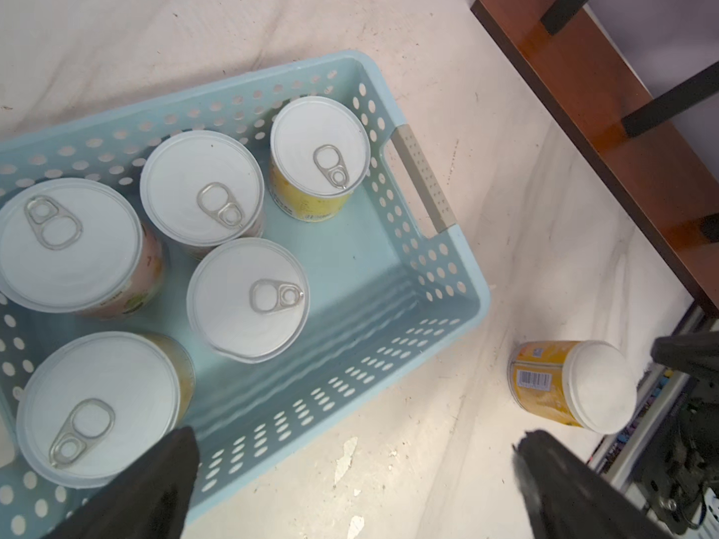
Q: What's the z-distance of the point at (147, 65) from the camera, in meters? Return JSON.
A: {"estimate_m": 0.286}
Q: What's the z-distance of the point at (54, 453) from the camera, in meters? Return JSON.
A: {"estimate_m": 0.178}
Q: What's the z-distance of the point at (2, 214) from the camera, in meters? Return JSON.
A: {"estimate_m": 0.187}
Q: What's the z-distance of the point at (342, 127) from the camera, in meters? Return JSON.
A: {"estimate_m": 0.255}
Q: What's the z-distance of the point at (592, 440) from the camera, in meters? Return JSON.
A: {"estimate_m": 0.342}
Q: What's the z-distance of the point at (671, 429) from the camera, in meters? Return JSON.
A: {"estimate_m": 0.358}
